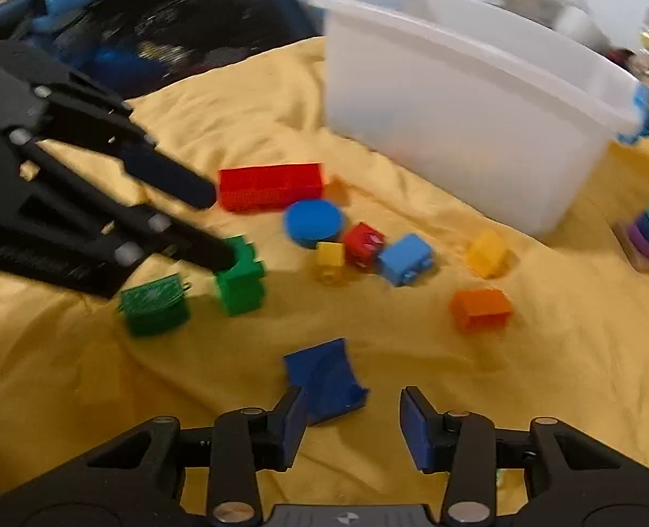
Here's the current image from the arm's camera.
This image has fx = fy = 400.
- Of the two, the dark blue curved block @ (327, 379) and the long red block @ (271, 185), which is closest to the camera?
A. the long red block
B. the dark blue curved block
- B
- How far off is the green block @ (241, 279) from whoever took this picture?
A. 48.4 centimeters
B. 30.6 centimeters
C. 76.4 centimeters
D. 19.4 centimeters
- D
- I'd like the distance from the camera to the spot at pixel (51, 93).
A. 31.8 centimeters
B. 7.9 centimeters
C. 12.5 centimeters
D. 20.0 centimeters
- C
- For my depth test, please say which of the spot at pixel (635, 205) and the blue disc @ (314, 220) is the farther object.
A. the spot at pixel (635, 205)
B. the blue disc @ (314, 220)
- A
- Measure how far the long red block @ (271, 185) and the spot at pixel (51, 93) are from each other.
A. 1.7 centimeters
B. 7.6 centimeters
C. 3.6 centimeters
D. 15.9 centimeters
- D
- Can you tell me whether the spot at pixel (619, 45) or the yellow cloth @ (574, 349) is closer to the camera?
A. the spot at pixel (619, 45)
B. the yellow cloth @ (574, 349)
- B
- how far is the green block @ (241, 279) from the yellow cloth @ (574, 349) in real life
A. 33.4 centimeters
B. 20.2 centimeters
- B
